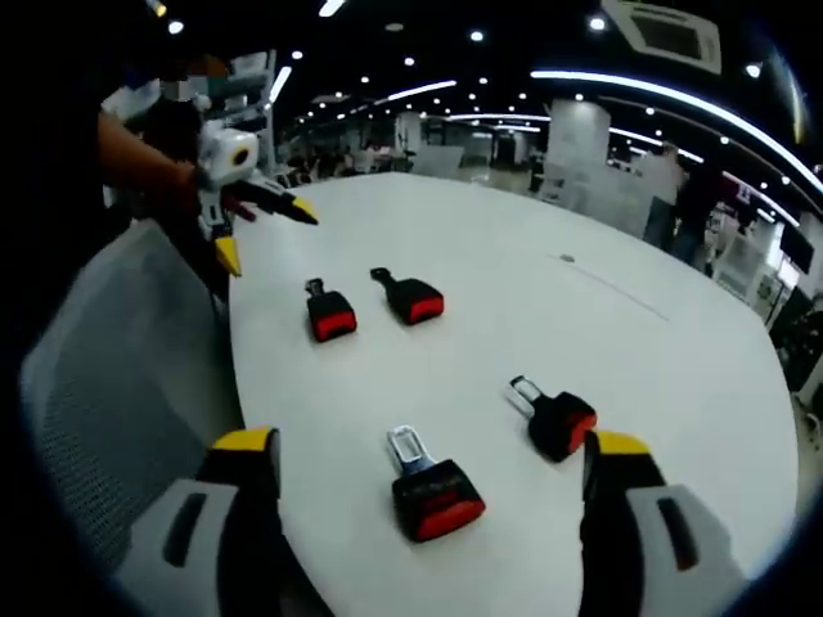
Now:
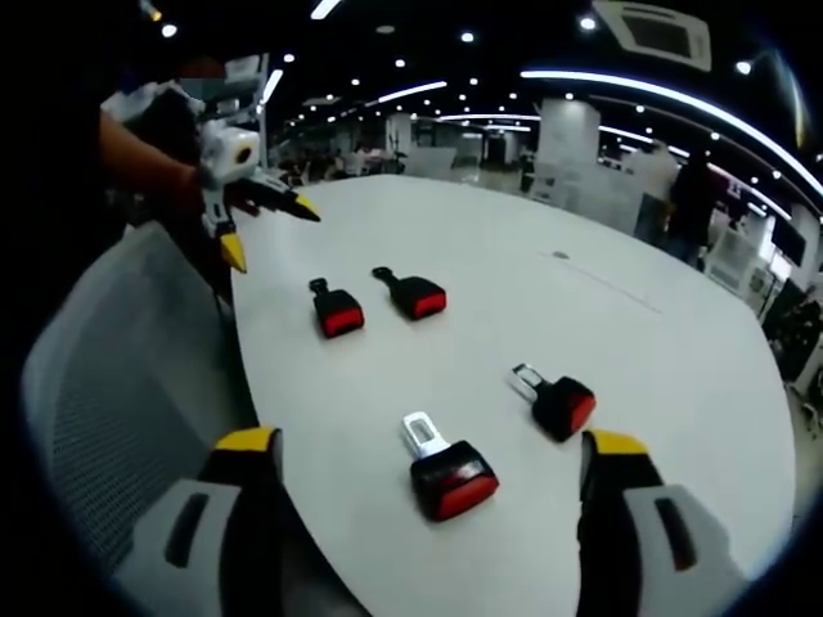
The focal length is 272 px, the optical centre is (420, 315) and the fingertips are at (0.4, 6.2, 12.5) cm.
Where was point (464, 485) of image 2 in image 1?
[448, 507]
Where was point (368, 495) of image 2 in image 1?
[349, 510]
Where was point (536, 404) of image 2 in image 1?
[533, 420]
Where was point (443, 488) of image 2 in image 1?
[425, 509]
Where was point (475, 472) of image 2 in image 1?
[460, 494]
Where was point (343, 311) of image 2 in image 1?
[336, 314]
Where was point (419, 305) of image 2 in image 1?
[415, 309]
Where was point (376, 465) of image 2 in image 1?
[361, 479]
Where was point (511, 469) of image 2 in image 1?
[501, 491]
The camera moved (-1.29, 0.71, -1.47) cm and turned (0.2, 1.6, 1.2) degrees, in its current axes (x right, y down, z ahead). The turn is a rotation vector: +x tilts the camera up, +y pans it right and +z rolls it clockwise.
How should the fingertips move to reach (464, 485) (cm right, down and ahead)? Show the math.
Match in image 1: (448, 507)
Lens distortion: too large to triangulate
Depth ≈ 14.5 cm
Right of the camera ≈ 2.8 cm
Down from the camera ≈ 10.6 cm
Offset = (right, down, depth) − fingertips = (2.8, 10.6, 14.5) − (0.4, 6.2, 12.5) = (2.4, 4.4, 2.0) cm
If I closed now, would that point be between the fingertips? no
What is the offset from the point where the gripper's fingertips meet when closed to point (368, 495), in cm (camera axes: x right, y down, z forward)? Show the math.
Match in image 1: (349, 510)
Lens distortion: too large to triangulate
Depth ≈ 15.8 cm
Right of the camera ≈ -3.6 cm
Down from the camera ≈ 12.6 cm
Offset = (right, down, depth) − fingertips = (-3.6, 12.6, 15.8) − (0.4, 6.2, 12.5) = (-4.0, 6.4, 3.3) cm
If I closed now, would that point be between the fingertips? no
